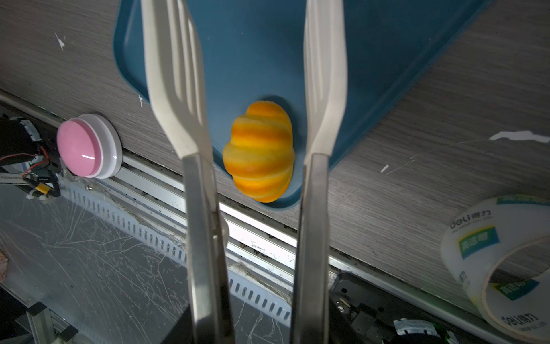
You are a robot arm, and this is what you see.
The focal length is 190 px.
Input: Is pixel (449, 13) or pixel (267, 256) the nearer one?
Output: That would be pixel (449, 13).
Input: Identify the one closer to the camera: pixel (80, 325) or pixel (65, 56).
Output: Pixel (65, 56) is closer to the camera.
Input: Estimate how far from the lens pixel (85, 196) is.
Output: 323 millimetres or so.
